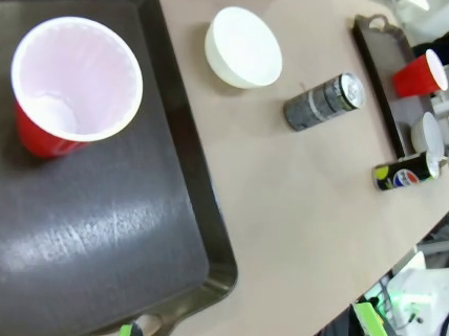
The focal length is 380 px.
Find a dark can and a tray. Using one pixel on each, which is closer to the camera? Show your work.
Dark can: at (339, 95), depth: about 49.4 cm
Tray: at (62, 249), depth: about 33.5 cm
Comparison: 33.5 < 49.4
Answer: tray
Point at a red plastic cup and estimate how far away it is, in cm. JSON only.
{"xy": [76, 71], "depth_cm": 30.5}
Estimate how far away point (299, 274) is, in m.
0.536
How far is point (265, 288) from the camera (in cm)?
49.5
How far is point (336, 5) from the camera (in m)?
0.771
